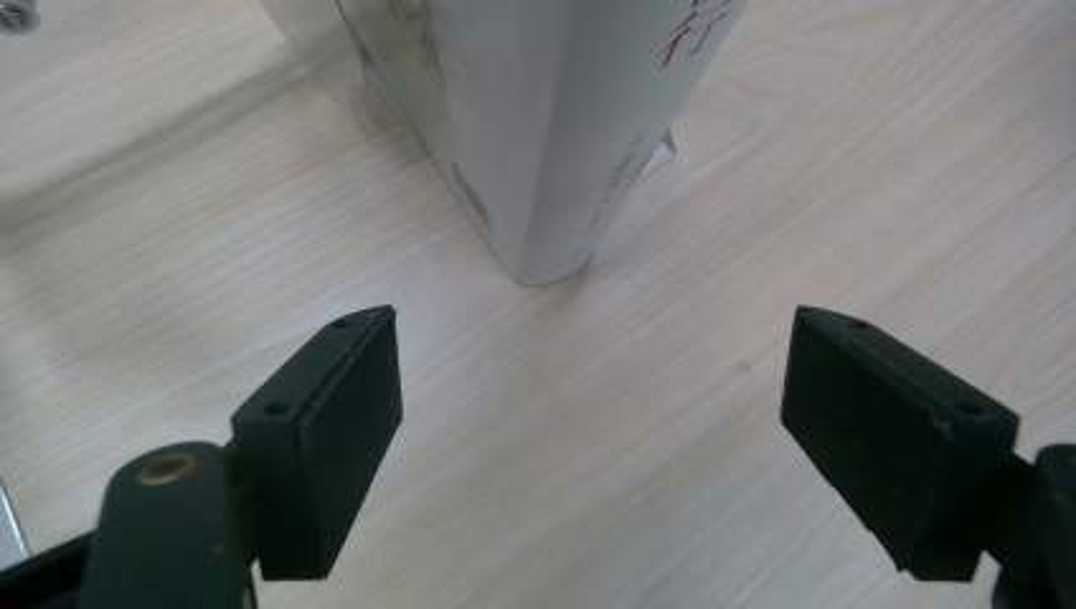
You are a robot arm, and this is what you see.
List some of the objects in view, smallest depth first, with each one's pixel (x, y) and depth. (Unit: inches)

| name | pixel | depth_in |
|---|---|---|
| round metal object | [168, 468] | 2.9 |
| white cardboard box | [541, 115] | 4.3 |

